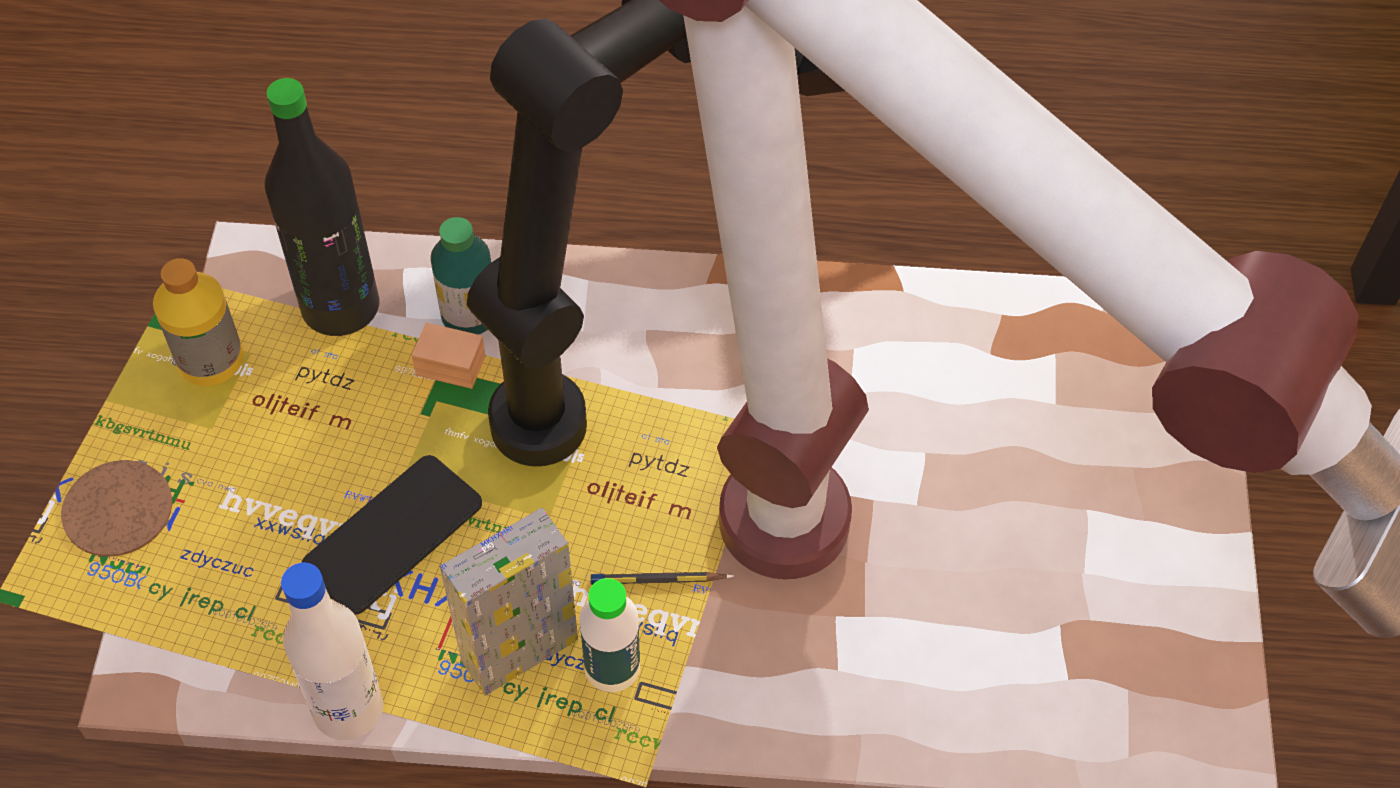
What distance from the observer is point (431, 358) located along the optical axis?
1.723 metres

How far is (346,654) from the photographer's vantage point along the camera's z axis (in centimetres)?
144.0

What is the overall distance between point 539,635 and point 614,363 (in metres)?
0.318

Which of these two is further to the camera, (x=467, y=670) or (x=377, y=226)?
(x=377, y=226)

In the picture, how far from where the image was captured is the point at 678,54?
1.657m

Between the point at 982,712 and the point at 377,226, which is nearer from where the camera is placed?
the point at 982,712

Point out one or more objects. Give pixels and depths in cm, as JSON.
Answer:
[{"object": "pencil", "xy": [660, 577], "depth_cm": 162.9}]

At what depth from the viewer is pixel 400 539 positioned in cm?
164.8

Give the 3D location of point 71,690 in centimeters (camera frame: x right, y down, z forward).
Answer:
(-75.0, 35.4, 222.1)

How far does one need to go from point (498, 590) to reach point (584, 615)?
3.51 inches

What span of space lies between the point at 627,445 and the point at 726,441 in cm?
22.2

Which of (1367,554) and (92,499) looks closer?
(1367,554)

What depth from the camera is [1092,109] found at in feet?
8.991

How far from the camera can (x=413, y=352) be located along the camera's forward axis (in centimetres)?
172.6

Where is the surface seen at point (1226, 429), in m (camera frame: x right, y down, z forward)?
(0.307, 0.021, 1.085)

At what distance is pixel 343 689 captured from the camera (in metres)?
1.474

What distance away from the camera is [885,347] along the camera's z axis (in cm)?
177.6

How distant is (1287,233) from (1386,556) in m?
1.566
